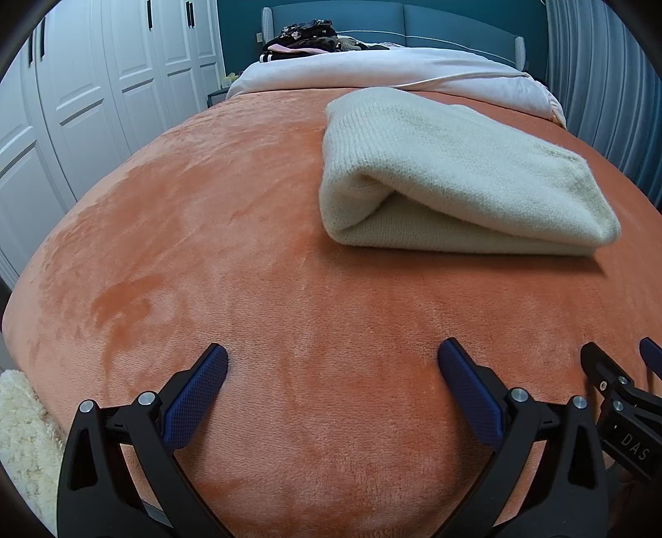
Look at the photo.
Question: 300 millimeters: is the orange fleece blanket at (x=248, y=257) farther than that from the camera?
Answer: no

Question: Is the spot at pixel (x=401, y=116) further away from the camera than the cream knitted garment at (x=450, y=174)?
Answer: yes

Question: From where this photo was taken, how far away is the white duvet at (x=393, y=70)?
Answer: roughly 703 millimeters

